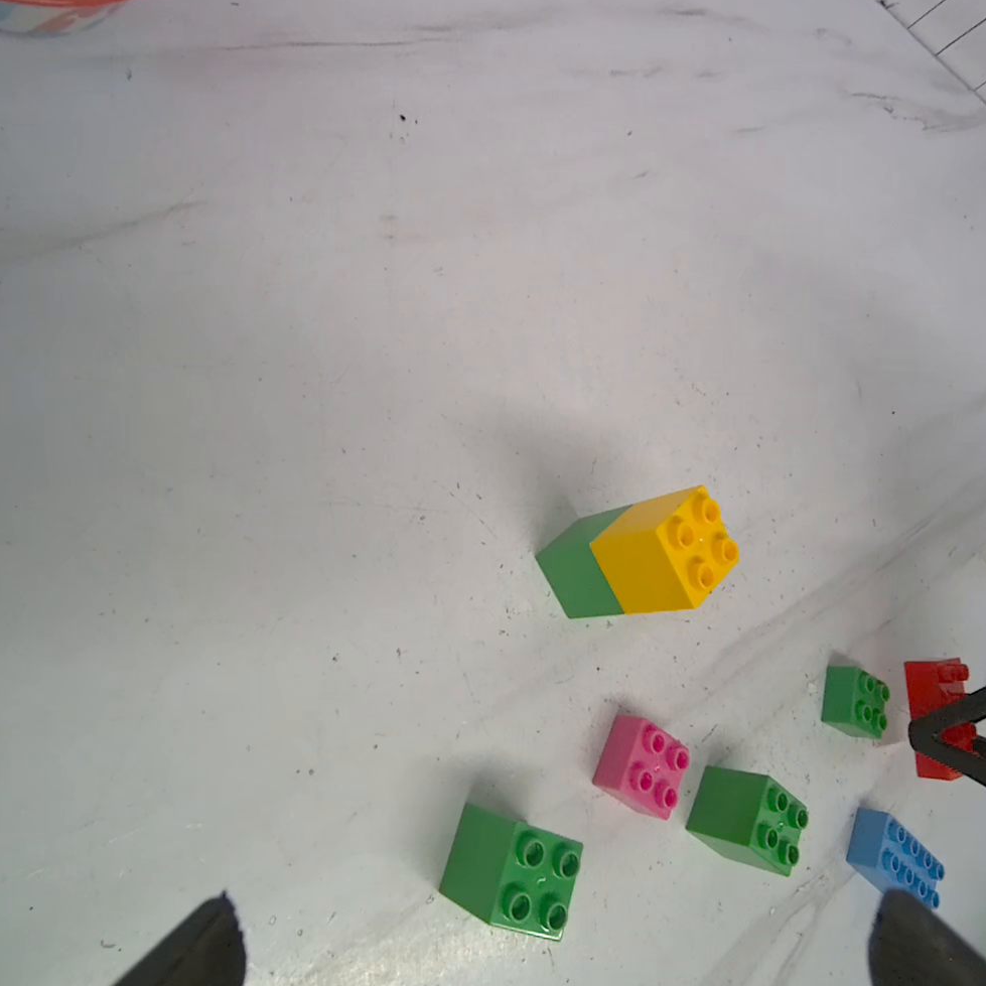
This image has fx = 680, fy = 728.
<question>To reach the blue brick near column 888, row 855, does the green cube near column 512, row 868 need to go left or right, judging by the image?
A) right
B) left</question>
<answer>A)</answer>
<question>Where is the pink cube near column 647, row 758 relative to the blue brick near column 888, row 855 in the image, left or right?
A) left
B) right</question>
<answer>A)</answer>
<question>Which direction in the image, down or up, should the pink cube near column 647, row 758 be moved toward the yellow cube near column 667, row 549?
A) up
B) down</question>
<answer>A)</answer>
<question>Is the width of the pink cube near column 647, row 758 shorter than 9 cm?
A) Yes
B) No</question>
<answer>A)</answer>
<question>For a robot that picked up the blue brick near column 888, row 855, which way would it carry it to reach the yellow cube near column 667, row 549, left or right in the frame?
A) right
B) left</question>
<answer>B)</answer>
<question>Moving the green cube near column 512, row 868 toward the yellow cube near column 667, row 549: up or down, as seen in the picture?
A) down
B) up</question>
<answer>B)</answer>
